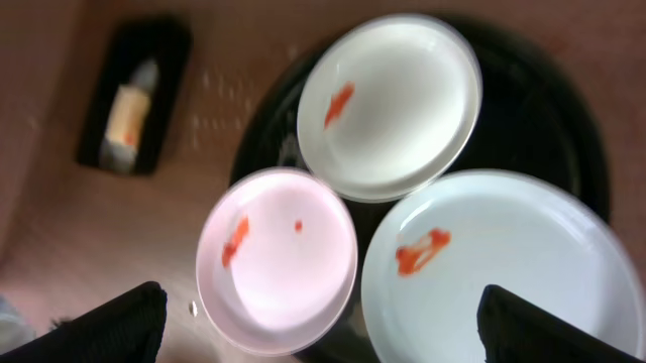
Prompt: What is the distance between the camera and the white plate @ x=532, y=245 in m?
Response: 0.247 metres

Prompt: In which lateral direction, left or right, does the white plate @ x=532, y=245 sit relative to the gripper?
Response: right

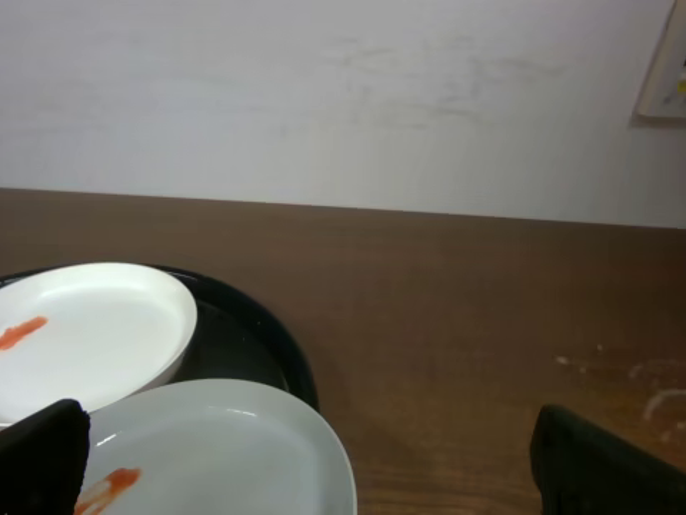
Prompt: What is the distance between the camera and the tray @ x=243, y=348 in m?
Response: 0.368 metres

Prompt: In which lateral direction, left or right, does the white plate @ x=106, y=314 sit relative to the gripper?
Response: left

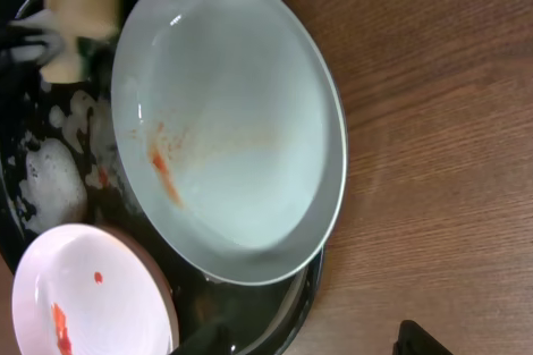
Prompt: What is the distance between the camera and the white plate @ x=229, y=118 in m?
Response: 0.251 metres

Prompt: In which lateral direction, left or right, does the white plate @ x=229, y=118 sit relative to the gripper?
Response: left

